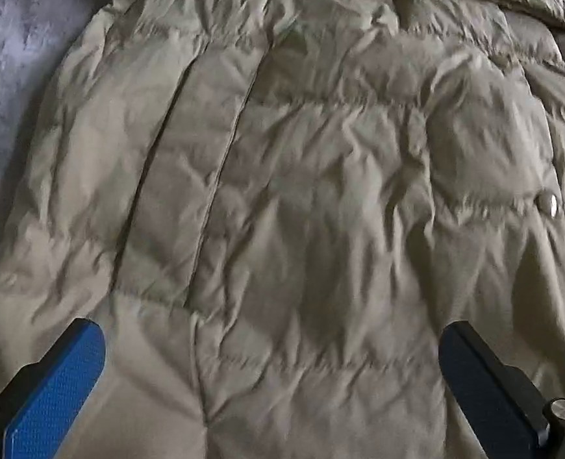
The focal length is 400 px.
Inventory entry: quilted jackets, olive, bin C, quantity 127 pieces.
Range to the small snap at (x=550, y=204)? Roughly is fine. Use a full sentence.
Answer:
The camera is separated from the small snap at (x=550, y=204) by 18 cm.
For the log: distance between the small snap at (x=550, y=204) and pixel (x=456, y=148)? Roughly is fine. Use a full sentence.
Answer:
Between the small snap at (x=550, y=204) and pixel (x=456, y=148), the distance is 6 cm.
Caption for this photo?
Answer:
Gripper above a wrinkled quilted garment
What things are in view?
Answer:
A quilted, puffy garment with a small shiny snap lies on a grey surface, with two gripper fingers at the lower corners.
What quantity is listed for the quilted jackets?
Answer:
The entry lists 127 pieces.
Of pixel (x=456, y=41) and pixel (x=456, y=148), which is a longer way from the camera? Use a full sentence.
Answer:
Of pixel (x=456, y=41) and pixel (x=456, y=148), the one farther from the camera is pixel (x=456, y=41).
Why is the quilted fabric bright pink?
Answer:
It isn't pink; the quilted fabric is a muted olive or greyish-brown colour.
